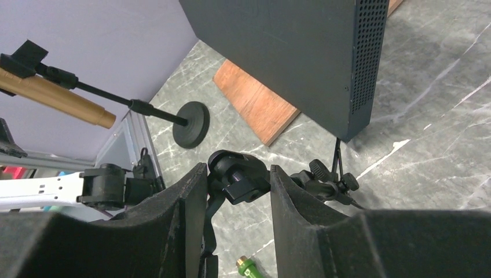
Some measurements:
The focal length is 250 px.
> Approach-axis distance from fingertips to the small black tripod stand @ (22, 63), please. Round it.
20 cm
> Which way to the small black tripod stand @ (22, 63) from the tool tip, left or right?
left
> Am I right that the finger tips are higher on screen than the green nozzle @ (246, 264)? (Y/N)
Y
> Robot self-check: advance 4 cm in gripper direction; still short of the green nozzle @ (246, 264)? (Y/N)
N
